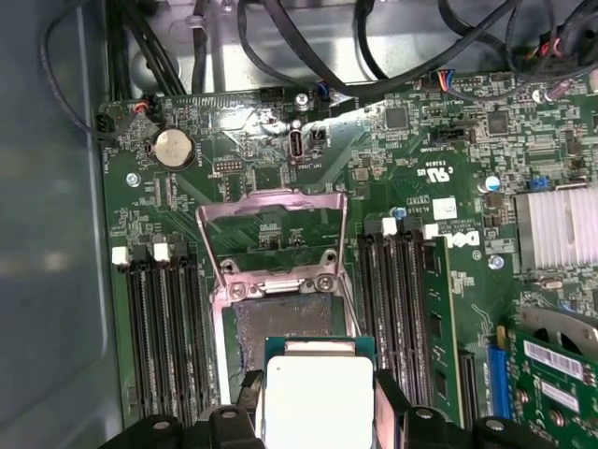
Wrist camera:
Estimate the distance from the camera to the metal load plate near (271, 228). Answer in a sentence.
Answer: The camera is separated from the metal load plate near (271, 228) by 8.0 inches.
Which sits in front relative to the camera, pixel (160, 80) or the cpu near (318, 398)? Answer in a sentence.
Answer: In the depth comparison of pixel (160, 80) and the cpu near (318, 398), the closer one is the cpu near (318, 398).
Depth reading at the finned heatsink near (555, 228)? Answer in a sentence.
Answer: In this image, the depth of the finned heatsink near (555, 228) is roughly 7.8 inches.
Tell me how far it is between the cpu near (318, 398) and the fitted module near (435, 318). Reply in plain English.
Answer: Straight-line distance, the cpu near (318, 398) to the fitted module near (435, 318): 3.1 inches.
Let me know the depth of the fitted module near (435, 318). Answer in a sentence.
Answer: The distance between the lens and the fitted module near (435, 318) is 7.4 inches.
